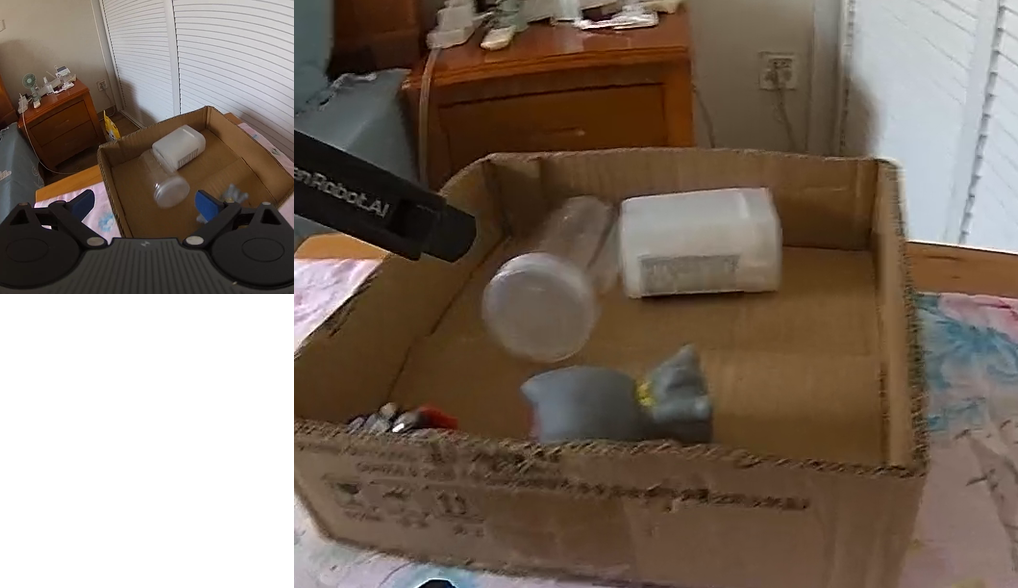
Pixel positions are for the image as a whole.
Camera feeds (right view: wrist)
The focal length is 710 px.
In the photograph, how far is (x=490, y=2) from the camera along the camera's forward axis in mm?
1317

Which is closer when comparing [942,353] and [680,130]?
[942,353]

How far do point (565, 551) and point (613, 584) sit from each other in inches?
1.01

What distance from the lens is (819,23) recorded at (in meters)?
1.441

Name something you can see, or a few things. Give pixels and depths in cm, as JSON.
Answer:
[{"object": "box", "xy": [625, 499], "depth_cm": 22.7}]

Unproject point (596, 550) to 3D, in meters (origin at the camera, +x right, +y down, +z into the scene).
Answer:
(-0.022, 0.092, 0.248)

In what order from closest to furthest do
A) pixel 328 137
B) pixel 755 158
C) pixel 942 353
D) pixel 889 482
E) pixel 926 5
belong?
pixel 889 482, pixel 942 353, pixel 755 158, pixel 926 5, pixel 328 137

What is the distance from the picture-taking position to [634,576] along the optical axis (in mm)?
254

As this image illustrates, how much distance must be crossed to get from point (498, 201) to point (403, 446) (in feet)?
0.810

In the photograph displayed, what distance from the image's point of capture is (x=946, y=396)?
1.093 feet

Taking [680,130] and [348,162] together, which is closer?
[348,162]

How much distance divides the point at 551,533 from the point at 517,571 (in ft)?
0.123

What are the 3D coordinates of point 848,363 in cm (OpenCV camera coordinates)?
(9.2, 3.2, 33.7)

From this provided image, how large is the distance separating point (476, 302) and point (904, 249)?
0.781 ft

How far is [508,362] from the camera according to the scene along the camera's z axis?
0.362 metres

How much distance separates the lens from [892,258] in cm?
33.1

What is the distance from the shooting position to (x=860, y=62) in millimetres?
1319

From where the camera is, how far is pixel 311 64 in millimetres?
1109
